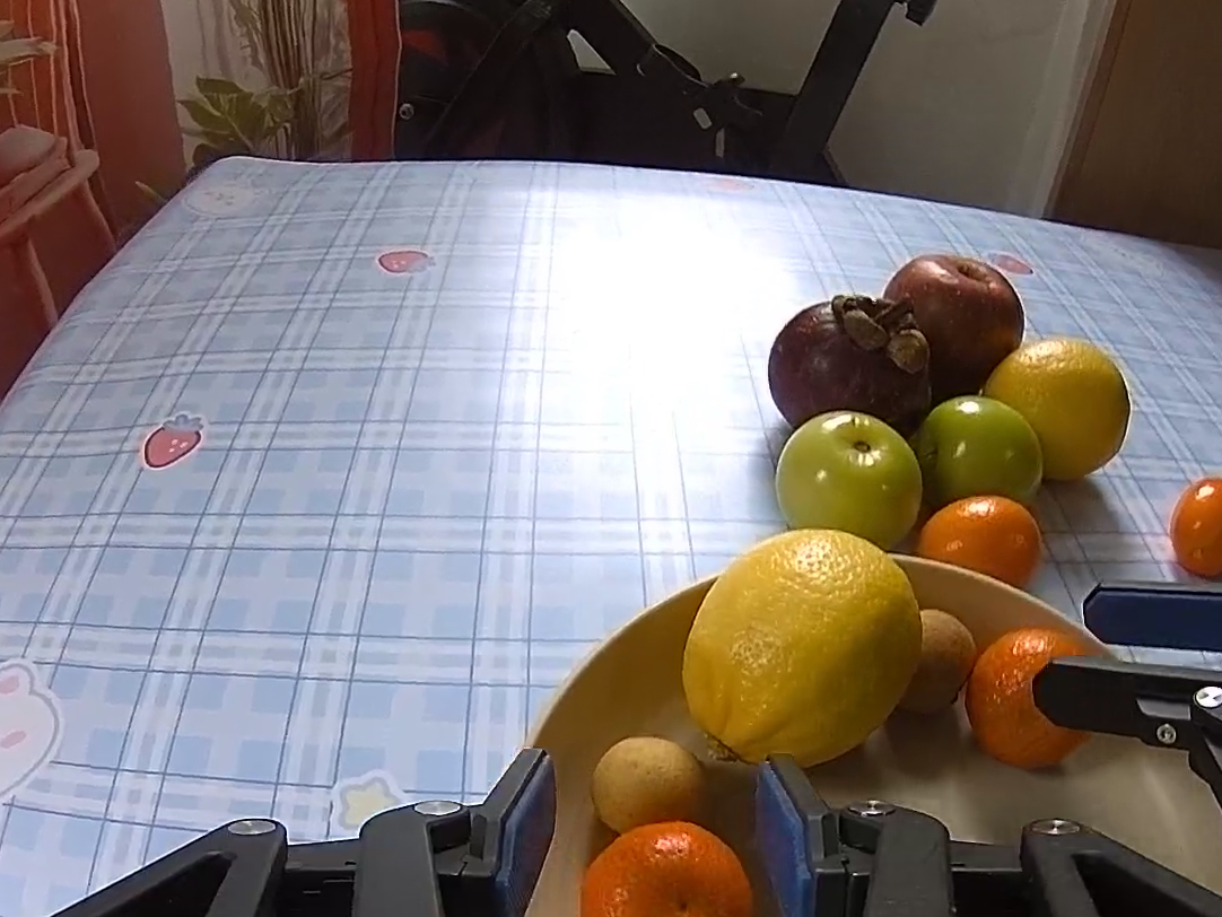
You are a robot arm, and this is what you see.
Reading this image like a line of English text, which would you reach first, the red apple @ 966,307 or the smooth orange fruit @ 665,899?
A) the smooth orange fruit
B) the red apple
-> A
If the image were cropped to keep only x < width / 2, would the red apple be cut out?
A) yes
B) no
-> A
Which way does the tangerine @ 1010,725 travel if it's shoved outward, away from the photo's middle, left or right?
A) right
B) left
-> A
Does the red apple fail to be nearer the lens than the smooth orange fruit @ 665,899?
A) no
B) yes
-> B
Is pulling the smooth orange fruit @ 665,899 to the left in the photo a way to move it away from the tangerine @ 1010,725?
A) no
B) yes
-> B
